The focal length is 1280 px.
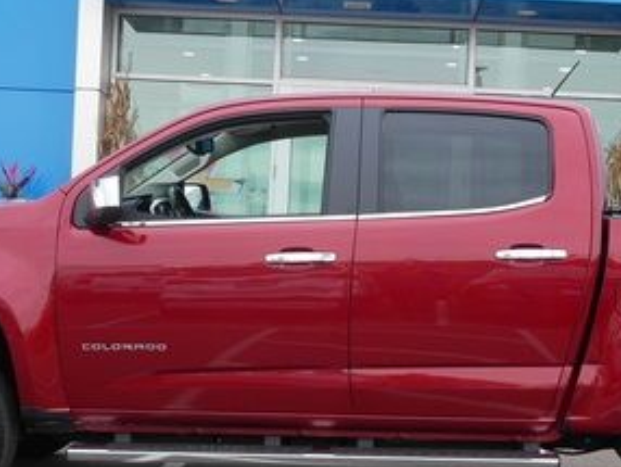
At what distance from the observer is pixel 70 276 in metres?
5.71

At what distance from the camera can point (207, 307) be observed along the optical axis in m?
5.63

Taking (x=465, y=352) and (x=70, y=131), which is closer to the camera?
(x=465, y=352)

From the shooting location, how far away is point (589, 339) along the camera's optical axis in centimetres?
552

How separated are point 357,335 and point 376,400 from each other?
0.30 metres

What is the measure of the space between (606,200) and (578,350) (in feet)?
2.31

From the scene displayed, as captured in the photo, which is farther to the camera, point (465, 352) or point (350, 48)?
point (350, 48)

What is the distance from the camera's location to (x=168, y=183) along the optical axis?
19.8 ft

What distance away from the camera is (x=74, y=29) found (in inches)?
571

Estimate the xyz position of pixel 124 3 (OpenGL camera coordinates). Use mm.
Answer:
(-2125, 2640, -15043)

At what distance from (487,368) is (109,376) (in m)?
1.67

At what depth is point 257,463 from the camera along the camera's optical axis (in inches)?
304

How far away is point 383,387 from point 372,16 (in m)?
10.0

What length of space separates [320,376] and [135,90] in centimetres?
1033

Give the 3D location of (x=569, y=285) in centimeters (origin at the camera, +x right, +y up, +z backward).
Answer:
(112, -22, -548)

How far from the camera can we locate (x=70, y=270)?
5710mm

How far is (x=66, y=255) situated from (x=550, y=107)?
2.29 meters

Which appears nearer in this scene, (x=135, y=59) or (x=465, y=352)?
(x=465, y=352)

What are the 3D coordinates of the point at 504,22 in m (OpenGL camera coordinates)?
(2.27, 2.46, -15.02)

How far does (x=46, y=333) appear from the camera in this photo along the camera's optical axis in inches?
225

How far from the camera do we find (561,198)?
5.63 metres
